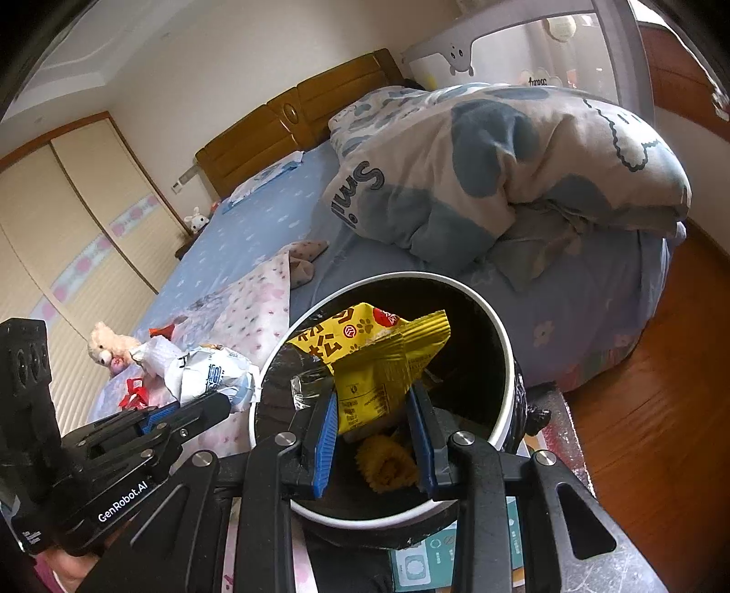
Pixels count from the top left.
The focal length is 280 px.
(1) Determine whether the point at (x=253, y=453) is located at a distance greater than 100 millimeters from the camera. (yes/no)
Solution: No
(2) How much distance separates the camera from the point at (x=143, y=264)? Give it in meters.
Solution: I'd estimate 1.686 meters.
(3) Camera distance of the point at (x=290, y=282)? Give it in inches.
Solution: 18.4 inches.
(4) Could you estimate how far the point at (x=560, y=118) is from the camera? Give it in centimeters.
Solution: The depth is 20.0 centimeters.
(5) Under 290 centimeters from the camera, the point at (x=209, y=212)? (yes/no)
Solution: Yes
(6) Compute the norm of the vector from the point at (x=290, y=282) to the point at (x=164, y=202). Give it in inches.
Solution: Close to 103.5 inches.
